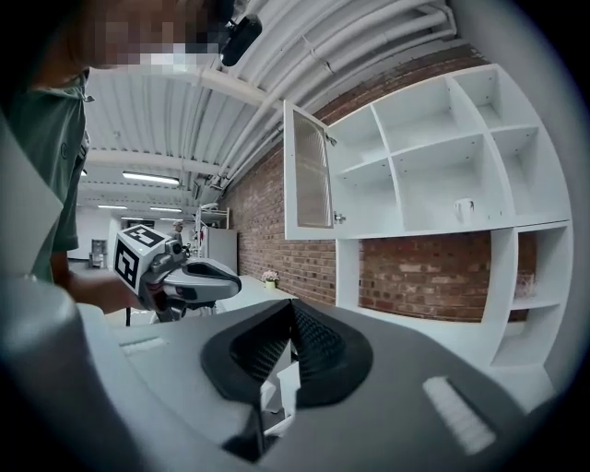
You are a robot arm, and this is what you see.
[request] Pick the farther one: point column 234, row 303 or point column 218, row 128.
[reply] point column 218, row 128
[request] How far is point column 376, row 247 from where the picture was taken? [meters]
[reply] 0.7
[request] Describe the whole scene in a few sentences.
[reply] A wide fisheye view looks past a dark gripper with ridged inner surfaces toward a white shelving unit against a brick wall, with one cabinet door standing open and a white cup on a shelf. On the left, a person in a green shirt stands near a second gripper-like device that carries a black and white marker cube. White pipes and a ribbed ceiling run overhead, and a long room with ceiling lights stretches into the background.
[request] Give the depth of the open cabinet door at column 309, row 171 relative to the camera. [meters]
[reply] 0.5
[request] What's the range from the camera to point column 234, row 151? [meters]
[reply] 1.6
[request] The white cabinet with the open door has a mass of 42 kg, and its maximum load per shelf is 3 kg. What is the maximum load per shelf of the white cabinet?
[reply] The maximum load per shelf is 3 kg.
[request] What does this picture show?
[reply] It shows a gripper in front of a white cabinet with an open door and shelves, with a person and another device with a marker cube to the left.
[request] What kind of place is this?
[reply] It is an indoor room with a brick wall, white furniture and exposed white pipes along the ceiling.
